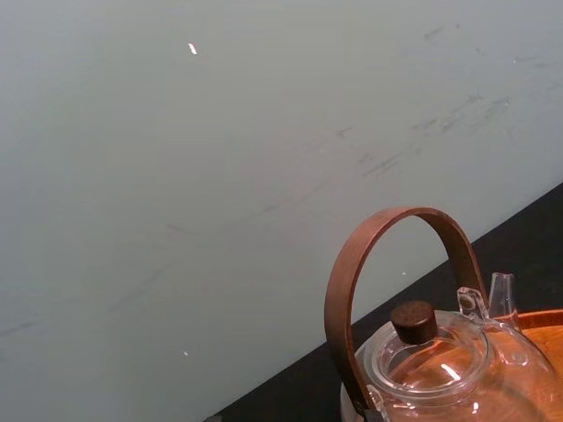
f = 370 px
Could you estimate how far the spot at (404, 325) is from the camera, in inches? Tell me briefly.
In this image, the depth of the spot at (404, 325) is roughly 7.7 in.
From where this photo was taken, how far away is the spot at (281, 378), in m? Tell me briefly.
The distance from the camera to the spot at (281, 378) is 0.424 m.
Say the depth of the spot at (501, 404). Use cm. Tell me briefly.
Seen from the camera, the spot at (501, 404) lies at a depth of 17.4 cm.
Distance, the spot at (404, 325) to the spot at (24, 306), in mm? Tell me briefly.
Taking depth into account, the spot at (404, 325) and the spot at (24, 306) are 367 mm apart.
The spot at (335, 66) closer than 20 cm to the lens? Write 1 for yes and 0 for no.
0
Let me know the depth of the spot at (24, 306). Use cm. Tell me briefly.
The z-distance from the camera to the spot at (24, 306) is 36.5 cm.
